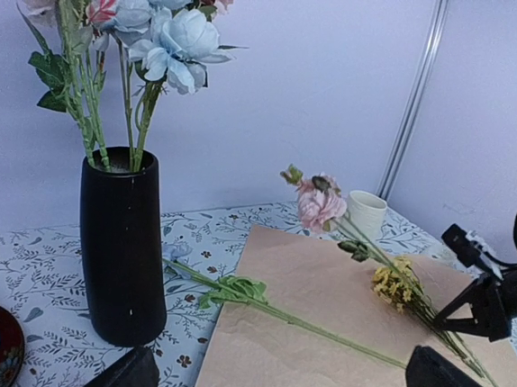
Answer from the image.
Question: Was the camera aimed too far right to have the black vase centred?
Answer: Yes.

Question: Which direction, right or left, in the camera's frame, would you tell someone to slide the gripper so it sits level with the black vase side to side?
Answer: Left.

